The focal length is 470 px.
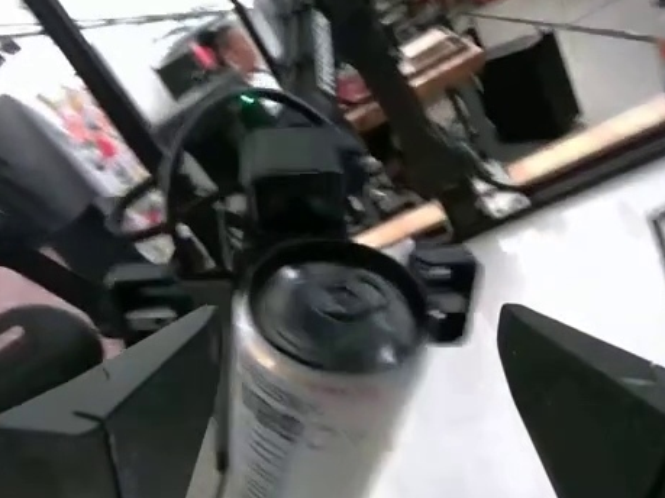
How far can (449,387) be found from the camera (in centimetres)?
50.1

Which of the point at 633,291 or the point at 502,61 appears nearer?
the point at 633,291

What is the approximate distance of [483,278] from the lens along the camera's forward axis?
62.4 cm

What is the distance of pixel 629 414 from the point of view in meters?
0.069

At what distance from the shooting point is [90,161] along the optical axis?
1786 mm

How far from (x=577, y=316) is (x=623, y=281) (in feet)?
0.202

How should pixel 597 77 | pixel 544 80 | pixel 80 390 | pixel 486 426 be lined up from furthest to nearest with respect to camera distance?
pixel 597 77 > pixel 544 80 > pixel 486 426 > pixel 80 390

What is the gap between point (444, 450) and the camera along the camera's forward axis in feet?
1.442

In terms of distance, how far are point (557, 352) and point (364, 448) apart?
0.079 meters

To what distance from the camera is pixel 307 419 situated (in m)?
0.133

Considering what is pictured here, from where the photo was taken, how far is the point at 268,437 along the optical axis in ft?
0.467

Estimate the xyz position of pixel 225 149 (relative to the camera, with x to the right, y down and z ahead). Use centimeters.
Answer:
(-6.0, -5.5, 26.0)

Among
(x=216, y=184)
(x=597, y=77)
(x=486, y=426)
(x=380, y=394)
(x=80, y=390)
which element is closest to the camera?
(x=80, y=390)

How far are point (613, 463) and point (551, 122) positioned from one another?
3022 millimetres

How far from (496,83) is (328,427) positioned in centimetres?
306.0

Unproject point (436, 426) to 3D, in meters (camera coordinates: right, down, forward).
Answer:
(0.103, 0.177, 0.468)

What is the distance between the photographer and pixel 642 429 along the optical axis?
0.218 ft

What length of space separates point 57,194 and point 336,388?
1.791m

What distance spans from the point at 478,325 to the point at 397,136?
26.0 cm

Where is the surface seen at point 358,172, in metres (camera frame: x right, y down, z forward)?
(0.012, -0.037, 0.227)

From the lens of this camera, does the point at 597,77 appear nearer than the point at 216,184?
No

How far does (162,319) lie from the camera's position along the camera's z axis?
214 mm

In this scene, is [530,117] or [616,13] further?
[616,13]
